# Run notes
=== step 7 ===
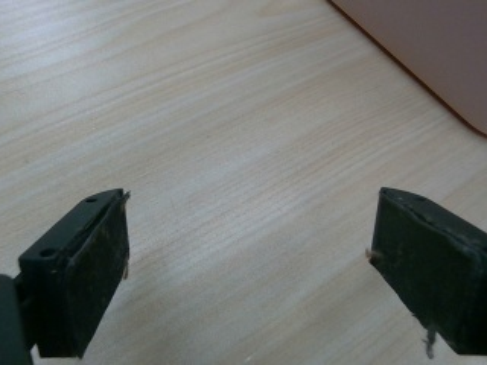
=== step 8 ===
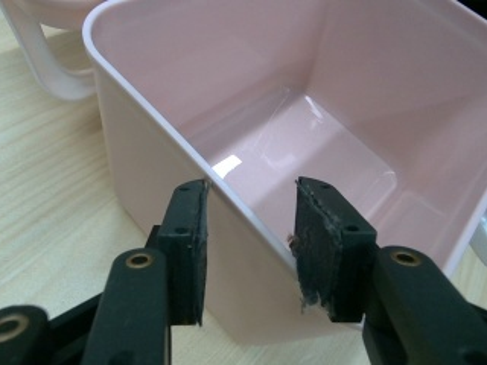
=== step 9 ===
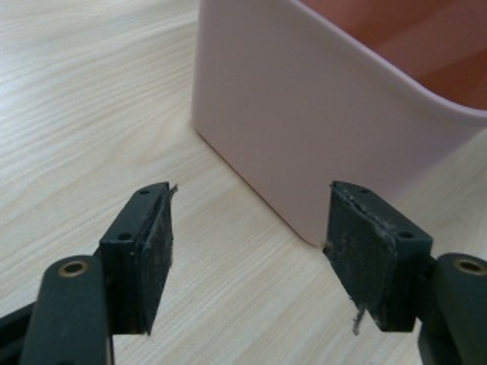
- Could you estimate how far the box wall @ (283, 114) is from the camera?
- 17.4 cm.
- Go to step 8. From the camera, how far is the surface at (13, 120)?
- 23.2 cm.
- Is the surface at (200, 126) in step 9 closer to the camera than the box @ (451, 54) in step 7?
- No.
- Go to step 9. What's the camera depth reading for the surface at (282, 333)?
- 18.4 cm.
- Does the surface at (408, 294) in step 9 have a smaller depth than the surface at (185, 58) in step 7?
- Yes.
